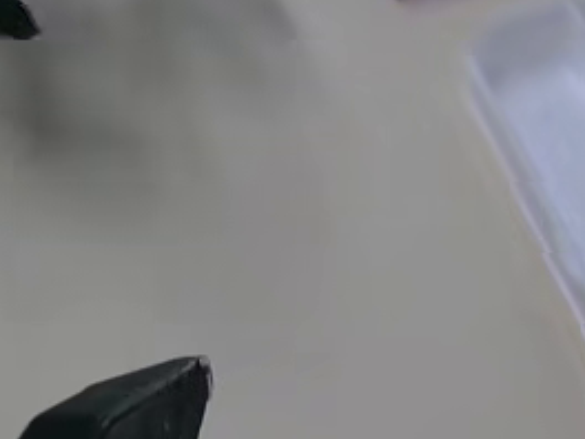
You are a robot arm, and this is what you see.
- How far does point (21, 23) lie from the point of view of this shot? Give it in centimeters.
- 24.3 cm.
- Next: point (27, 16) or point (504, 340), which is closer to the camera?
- Point (504, 340).
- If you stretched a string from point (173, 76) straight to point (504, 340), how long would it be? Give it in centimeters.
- 15.5 cm.
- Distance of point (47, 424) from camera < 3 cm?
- No.
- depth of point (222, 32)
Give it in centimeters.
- 32.2 cm.
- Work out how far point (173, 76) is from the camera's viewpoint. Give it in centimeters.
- 30.9 cm.
